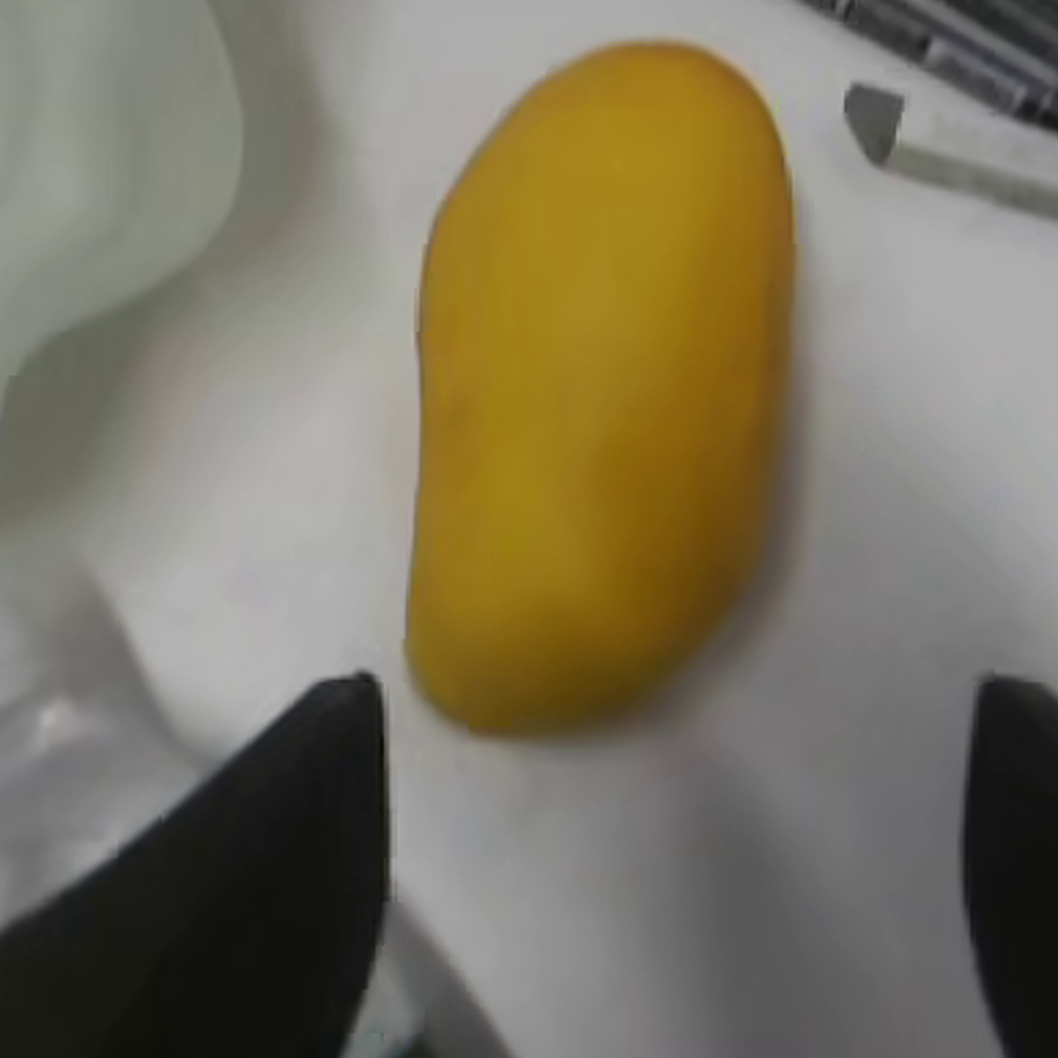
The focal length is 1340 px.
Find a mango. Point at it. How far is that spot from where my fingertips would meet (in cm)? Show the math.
Where the fingertips would meet: pixel (675, 812), depth ≈ 12.0 cm
Mango: pixel (609, 264), depth ≈ 20.1 cm
Ahead = object depth − fingertip depth = 20.1 − 12.0 = 8.1 cm
Right of the fingertips ≈ -0.8 cm
Down from the fingertips ≈ -5.8 cm
Total distance = √(ahead² + right² + down²) = √(8.1² + (-0.8)² + (-5.8)²) = 10.0 cm
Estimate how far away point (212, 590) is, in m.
0.25
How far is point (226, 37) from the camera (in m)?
0.27
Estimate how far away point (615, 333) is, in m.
0.20
